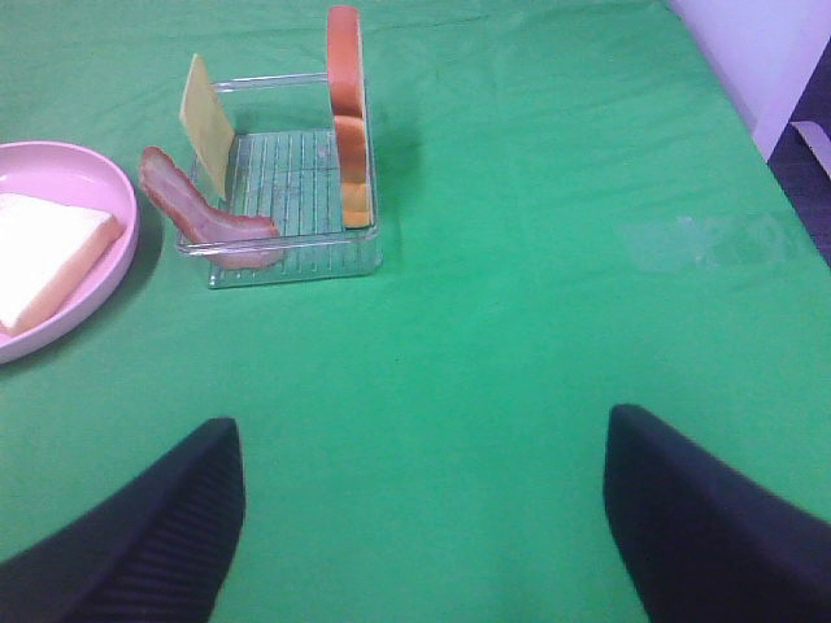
- gripper lateral delta to the bacon strip @ (195, 208): Left: 0.143 m
- camera range to the bacon strip @ (195, 208): 0.444 m
